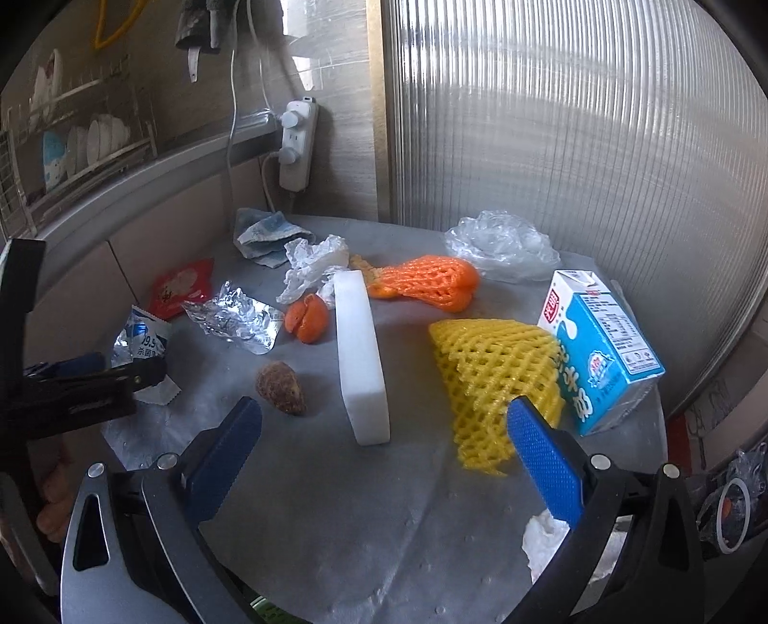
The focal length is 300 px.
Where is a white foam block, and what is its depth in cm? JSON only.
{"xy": [361, 350], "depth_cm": 14.3}
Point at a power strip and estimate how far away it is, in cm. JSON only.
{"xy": [297, 143], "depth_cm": 41.9}
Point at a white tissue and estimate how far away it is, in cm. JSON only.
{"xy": [547, 537], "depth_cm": 9.2}
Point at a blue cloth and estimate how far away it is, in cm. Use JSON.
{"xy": [269, 234], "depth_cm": 33.4}
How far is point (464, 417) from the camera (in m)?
0.164
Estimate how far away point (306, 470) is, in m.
0.155
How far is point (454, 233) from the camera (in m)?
0.304
